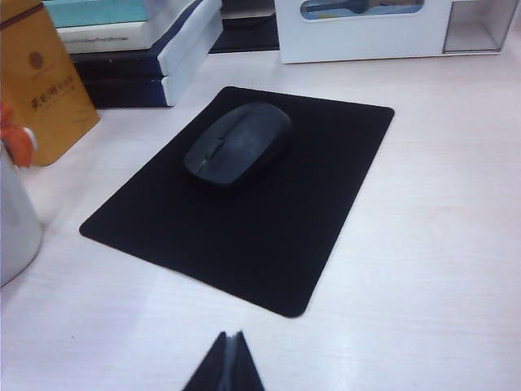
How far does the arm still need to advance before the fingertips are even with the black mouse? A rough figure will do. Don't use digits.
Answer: Twenty centimetres.
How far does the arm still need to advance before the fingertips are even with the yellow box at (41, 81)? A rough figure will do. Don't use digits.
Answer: Twenty-six centimetres.
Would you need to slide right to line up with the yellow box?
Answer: No.
